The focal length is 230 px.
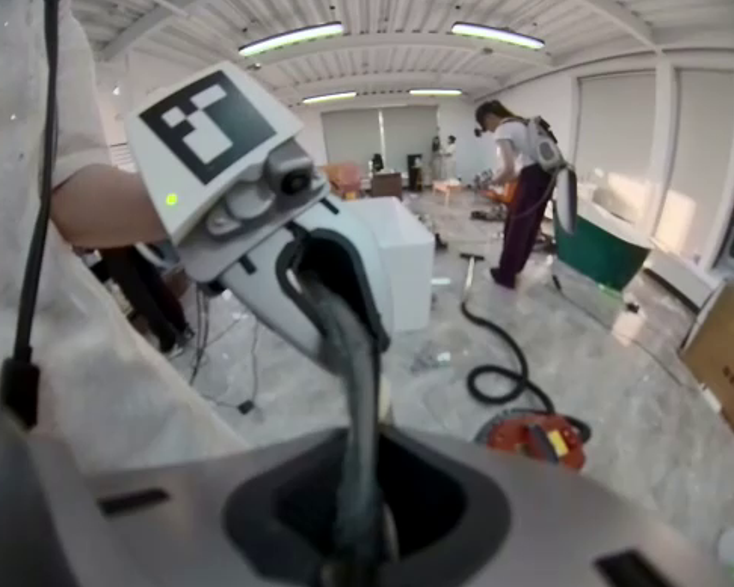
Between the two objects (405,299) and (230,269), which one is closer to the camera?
(230,269)

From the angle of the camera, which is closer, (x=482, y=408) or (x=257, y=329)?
(x=482, y=408)

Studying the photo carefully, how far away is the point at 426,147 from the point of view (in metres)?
5.948

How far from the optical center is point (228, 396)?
3.631 feet

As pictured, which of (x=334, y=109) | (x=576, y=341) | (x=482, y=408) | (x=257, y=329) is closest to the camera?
(x=482, y=408)

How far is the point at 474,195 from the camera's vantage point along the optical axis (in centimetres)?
541.6

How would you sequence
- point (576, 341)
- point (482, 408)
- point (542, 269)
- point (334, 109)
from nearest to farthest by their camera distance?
point (482, 408)
point (576, 341)
point (542, 269)
point (334, 109)

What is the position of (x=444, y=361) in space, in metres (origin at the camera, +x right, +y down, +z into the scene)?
(0.429, 0.370, 1.171)

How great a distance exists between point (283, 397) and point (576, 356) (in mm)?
1696

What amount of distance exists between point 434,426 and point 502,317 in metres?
0.941

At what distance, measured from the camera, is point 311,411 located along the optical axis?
99.6cm

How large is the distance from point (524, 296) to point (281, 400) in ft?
6.108

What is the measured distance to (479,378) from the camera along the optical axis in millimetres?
1029

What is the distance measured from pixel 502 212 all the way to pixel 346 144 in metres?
5.086

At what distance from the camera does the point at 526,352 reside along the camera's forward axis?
112.2 cm

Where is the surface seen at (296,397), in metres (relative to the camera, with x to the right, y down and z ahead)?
(-0.366, 0.533, 1.071)

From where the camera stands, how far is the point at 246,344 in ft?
4.788

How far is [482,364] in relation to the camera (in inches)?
43.64

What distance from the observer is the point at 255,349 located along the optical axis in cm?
140.7

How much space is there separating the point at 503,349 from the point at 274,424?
130.7 centimetres

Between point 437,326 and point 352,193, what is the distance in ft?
16.245

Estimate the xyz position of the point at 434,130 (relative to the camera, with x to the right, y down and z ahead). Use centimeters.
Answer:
(187.3, -469.5, 568.5)

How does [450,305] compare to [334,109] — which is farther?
[334,109]
